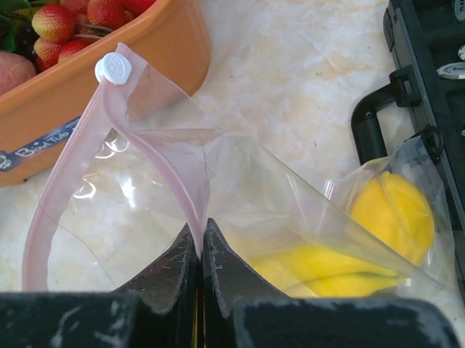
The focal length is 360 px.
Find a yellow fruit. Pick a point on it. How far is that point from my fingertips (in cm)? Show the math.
Where the fingertips would meet: at (201, 225), depth ≈ 14.9 cm
Yellow fruit: at (390, 210), depth ≈ 27.4 cm
Ahead = object depth - fingertip depth = 27.4 - 14.9 = 12.5 cm
Right of the fingertips ≈ 14.4 cm
Down from the fingertips ≈ 0.6 cm
Distance = √(ahead² + right² + down²) = √(12.5² + 14.4² + 0.6²) = 19.1 cm
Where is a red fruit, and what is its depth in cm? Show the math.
Location: (52, 20)
Opposite edges: (41, 37), (67, 11)
Apparent size = √((67 - 41)² + (37 - 11)²) = 37 px
True size ≈ 3.6 cm
Depth = focal length × true size / apparent size = 360 × 3.6 / 37 = 35.0 cm
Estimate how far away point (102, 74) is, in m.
0.168
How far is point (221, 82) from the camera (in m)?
0.430
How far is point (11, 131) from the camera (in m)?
0.333
